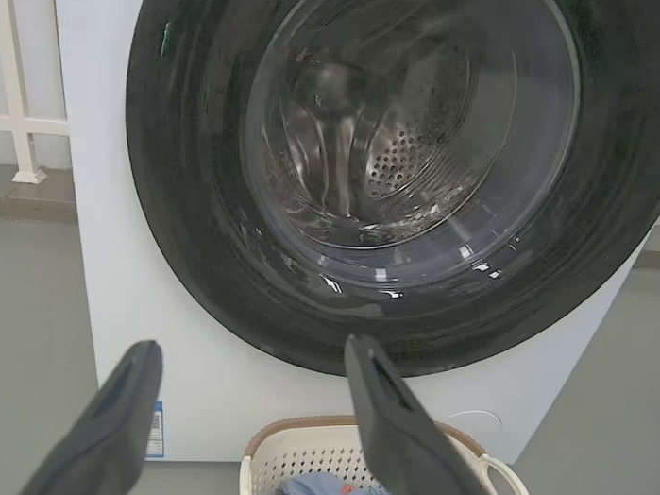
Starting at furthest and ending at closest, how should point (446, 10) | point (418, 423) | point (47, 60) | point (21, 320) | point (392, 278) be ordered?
point (47, 60) → point (21, 320) → point (392, 278) → point (446, 10) → point (418, 423)

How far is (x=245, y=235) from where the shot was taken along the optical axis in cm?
42.8

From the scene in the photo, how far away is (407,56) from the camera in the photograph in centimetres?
42.9

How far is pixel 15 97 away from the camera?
1.018 metres

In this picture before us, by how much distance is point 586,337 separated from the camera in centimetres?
58.0

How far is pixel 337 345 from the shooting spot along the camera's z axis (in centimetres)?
47.7

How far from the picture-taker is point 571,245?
1.541 feet

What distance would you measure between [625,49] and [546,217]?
0.151 metres

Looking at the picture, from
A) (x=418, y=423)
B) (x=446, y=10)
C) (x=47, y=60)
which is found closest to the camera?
(x=418, y=423)

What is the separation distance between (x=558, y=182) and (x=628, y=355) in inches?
30.28

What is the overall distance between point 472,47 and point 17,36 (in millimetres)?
1038

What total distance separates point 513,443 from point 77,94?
671 mm

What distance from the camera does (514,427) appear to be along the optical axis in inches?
25.32

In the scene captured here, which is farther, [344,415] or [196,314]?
[344,415]

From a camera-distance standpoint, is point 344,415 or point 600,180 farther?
point 344,415

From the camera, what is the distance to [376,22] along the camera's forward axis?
404 mm

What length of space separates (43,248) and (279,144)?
81.3 centimetres

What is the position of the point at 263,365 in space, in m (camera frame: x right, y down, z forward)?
(-0.073, 0.132, 0.512)

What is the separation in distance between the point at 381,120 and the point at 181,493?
19.45 inches

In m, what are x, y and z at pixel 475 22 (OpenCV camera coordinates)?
(0.119, -0.186, 0.411)

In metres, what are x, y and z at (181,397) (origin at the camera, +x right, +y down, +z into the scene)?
(-0.169, 0.173, 0.512)

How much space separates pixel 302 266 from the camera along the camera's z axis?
467mm
